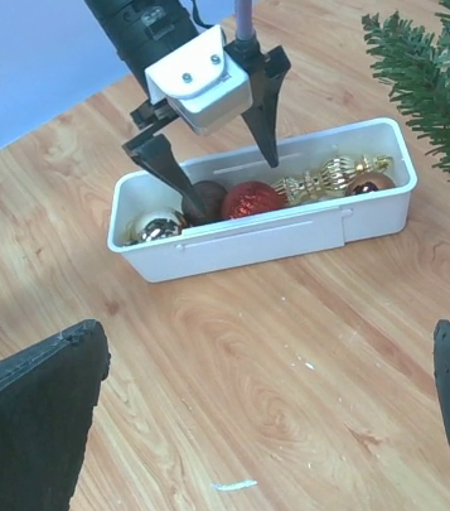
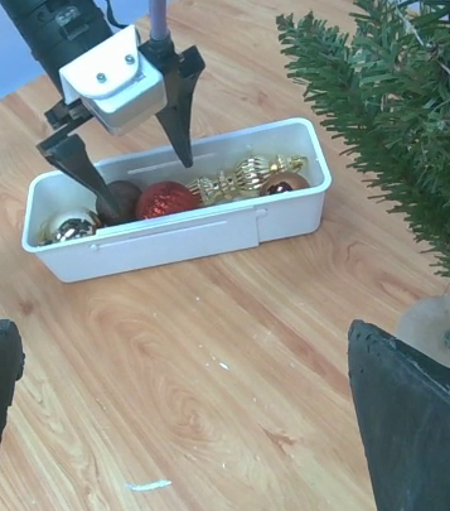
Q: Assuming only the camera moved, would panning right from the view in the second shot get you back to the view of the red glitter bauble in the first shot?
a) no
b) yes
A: a)
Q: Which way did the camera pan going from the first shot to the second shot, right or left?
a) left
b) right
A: b)
